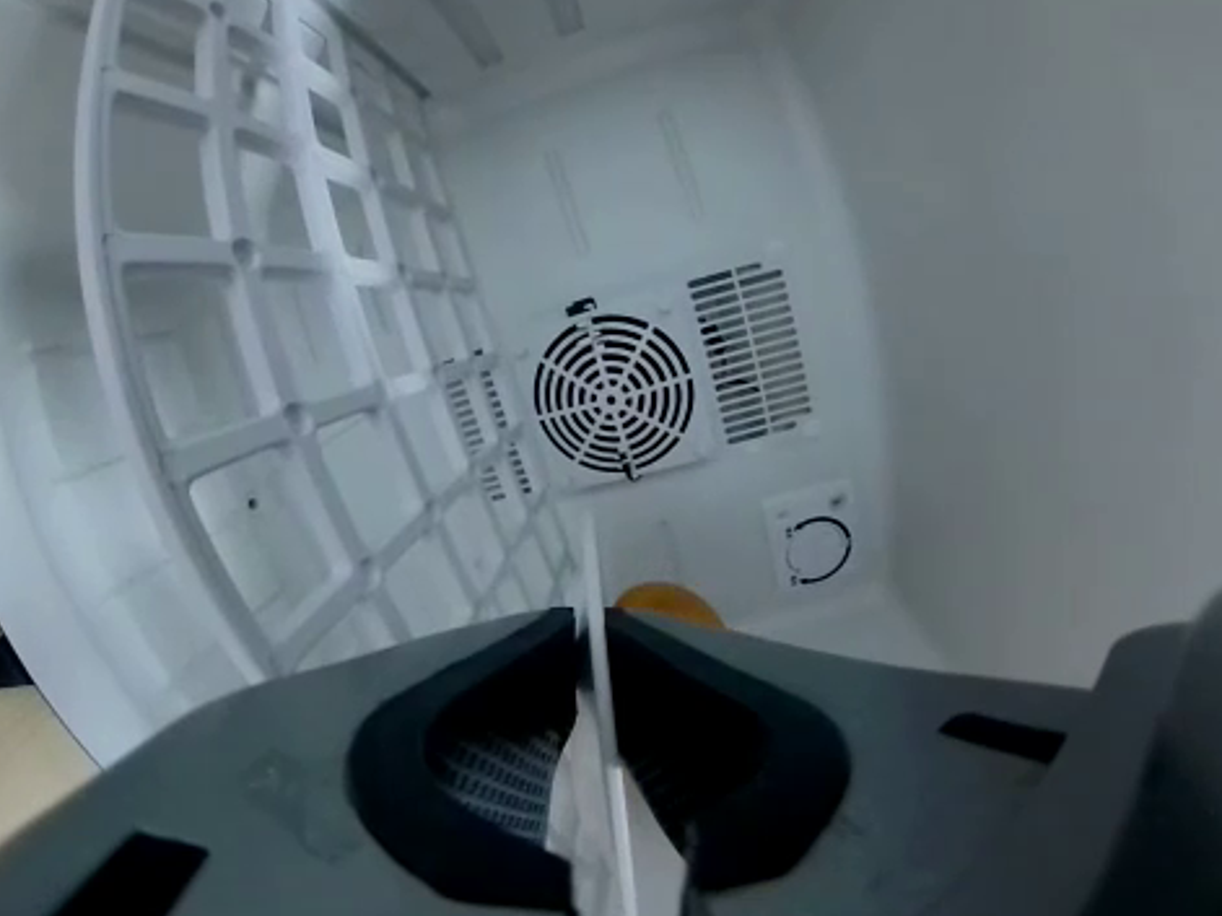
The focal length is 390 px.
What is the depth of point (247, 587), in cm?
19.3
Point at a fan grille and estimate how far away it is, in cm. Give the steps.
Position in the image: (613, 380)
Edges: (557, 337), (671, 451)
Span in pixels = sqrt((671 - 557)^2 + (451 - 337)^2) = 161 px
Physical span: about 7.7 cm
Distance = focal length * physical span / span in pixels = 390 * 7.7 / 161 = 18.7 cm
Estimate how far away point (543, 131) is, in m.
0.16
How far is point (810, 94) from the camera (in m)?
0.14
